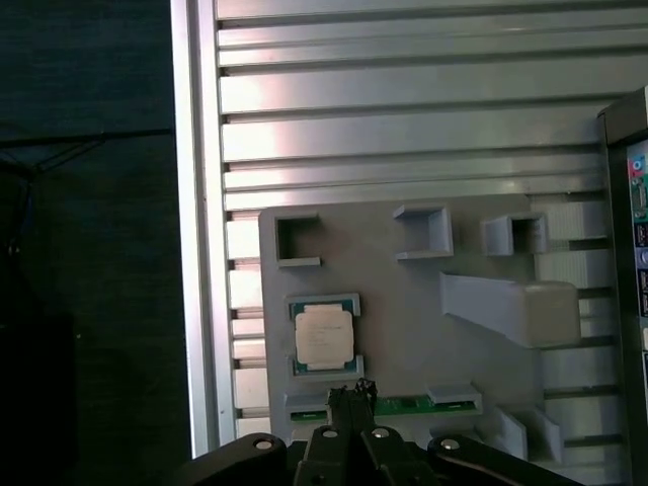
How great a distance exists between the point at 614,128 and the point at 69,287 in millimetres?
1293

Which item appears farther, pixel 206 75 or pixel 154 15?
pixel 154 15

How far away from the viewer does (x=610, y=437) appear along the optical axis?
32.3cm

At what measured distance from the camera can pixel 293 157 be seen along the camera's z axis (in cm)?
32.7

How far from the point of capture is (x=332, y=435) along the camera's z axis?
11.0 centimetres

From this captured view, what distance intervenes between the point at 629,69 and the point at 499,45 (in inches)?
4.25

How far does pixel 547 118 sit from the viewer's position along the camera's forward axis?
327 millimetres

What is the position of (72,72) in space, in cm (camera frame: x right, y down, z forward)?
(-76.1, -53.5, 120.5)

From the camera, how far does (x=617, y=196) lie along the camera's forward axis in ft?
1.011

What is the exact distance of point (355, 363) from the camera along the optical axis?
30.5cm

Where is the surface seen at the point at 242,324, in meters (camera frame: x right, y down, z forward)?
(-0.065, 0.061, 0.324)

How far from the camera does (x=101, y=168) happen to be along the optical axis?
1164 mm

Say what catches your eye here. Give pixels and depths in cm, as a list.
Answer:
- green memory stick [404, 406]: 30.0 cm
- fixture [395, 334]: 31.7 cm
- slanted post [512, 304]: 18.5 cm

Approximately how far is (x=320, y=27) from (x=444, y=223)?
0.635 ft

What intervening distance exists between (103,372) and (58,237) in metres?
0.413

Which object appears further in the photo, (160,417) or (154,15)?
(154,15)

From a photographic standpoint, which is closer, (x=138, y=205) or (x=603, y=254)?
(x=603, y=254)

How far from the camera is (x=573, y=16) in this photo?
1.084 feet
